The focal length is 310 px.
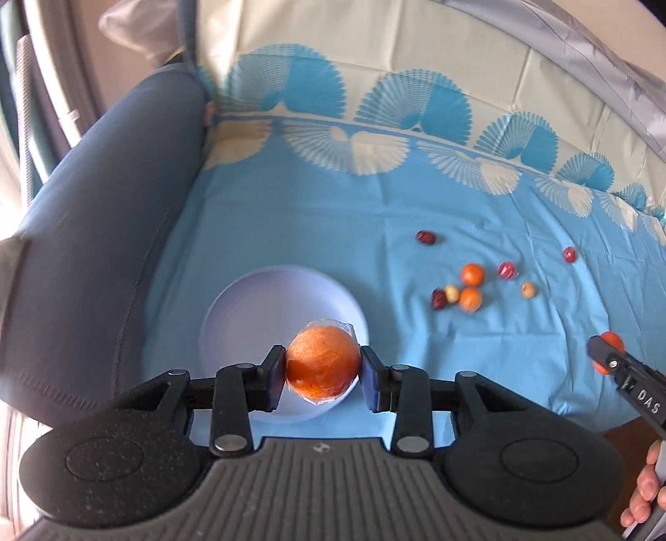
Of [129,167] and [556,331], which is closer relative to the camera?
[129,167]

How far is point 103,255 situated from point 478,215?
602mm

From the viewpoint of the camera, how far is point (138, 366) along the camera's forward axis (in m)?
0.309

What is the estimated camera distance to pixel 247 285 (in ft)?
1.275

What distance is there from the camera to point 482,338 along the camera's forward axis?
39.5cm

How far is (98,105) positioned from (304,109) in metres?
0.710

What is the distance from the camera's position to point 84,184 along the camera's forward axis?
284 millimetres

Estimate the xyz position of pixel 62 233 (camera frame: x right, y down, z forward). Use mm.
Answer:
(-287, -49, 246)

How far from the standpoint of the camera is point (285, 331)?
37.4 centimetres

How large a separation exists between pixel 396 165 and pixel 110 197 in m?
0.511

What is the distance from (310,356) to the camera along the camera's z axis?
0.126 metres

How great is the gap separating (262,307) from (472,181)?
0.505 metres

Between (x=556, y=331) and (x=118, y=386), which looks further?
(x=556, y=331)

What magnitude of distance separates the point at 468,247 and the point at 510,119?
38.8 cm

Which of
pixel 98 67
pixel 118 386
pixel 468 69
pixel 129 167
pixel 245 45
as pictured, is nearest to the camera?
pixel 118 386

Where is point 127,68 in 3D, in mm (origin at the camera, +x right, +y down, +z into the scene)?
(-584, -623, 621)

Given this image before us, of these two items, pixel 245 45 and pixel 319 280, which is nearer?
pixel 319 280

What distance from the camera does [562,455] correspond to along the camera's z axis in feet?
0.147

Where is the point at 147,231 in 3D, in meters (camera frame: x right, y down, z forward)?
(-0.241, -0.064, 0.370)

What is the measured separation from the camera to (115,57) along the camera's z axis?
578mm

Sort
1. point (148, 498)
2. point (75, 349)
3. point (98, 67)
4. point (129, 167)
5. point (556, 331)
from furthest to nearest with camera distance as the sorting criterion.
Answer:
point (98, 67), point (556, 331), point (129, 167), point (75, 349), point (148, 498)

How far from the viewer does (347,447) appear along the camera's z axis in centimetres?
6.0

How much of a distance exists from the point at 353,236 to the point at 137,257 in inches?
12.44
